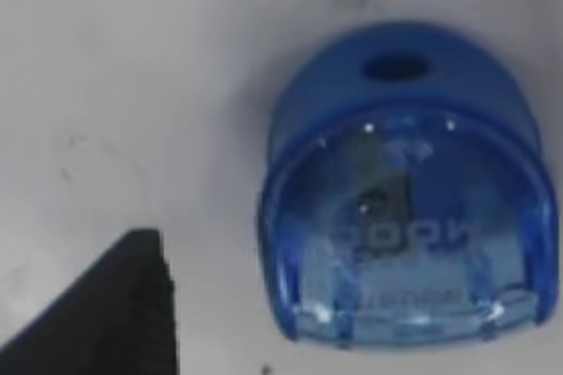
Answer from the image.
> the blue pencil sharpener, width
3.4 centimetres.
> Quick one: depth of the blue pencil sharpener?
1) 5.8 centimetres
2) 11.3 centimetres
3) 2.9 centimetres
2)
